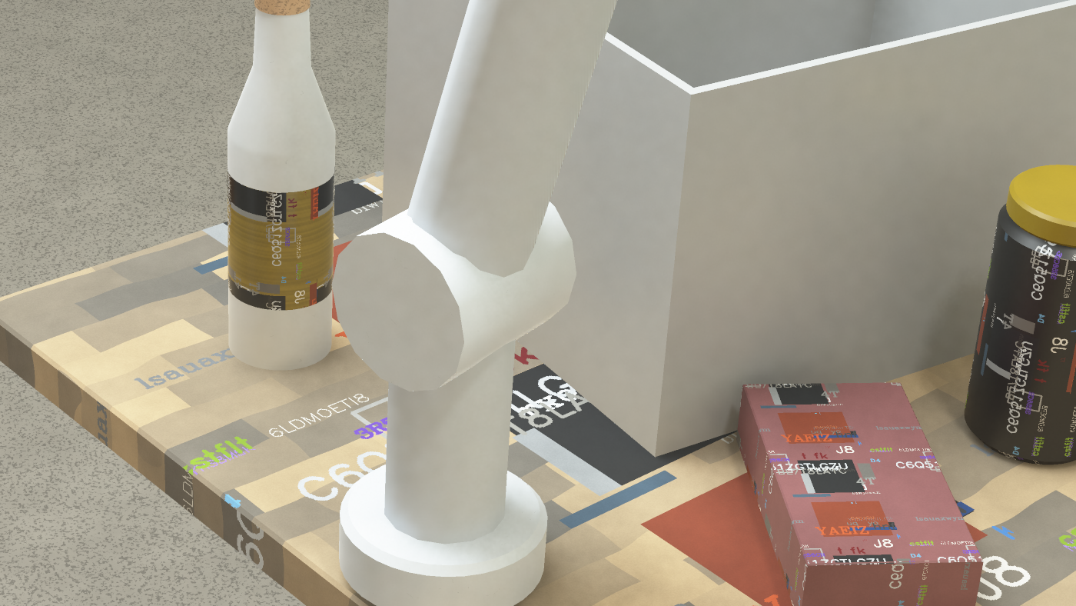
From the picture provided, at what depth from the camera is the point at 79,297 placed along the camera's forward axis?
144.3cm

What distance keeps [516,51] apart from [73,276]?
1.704 feet

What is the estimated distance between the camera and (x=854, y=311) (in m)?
1.368

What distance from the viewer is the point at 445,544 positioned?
1187mm

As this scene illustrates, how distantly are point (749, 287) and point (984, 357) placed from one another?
141mm

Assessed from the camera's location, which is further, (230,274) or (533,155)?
(230,274)

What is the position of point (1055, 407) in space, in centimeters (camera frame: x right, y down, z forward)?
(28.4, 5.7, 132.0)

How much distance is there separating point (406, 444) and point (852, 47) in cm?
65.3

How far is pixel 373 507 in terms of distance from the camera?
3.971 feet

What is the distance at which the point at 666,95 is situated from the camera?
1.238 metres

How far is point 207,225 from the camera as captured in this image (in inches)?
119.64

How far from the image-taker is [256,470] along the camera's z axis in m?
1.295

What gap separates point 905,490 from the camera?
1248mm

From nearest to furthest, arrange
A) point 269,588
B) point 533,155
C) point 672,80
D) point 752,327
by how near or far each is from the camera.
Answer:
point 533,155
point 672,80
point 752,327
point 269,588

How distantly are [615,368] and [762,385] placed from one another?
0.270ft

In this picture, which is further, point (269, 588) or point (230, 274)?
point (269, 588)

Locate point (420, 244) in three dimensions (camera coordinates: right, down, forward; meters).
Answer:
(-0.053, -0.027, 1.096)
